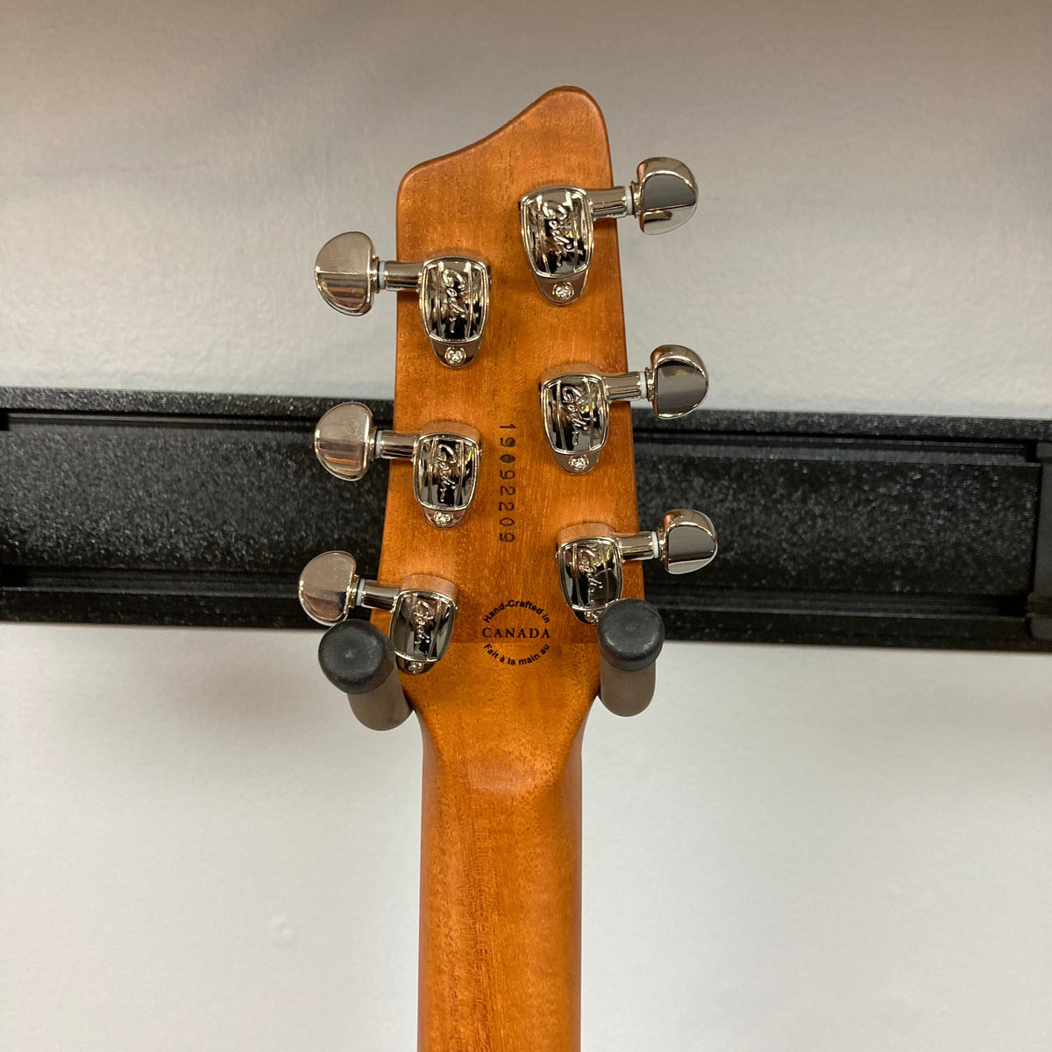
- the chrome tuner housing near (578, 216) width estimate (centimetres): 3
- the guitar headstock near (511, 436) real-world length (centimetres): 17
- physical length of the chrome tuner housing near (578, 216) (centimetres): 5
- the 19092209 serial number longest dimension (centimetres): 3
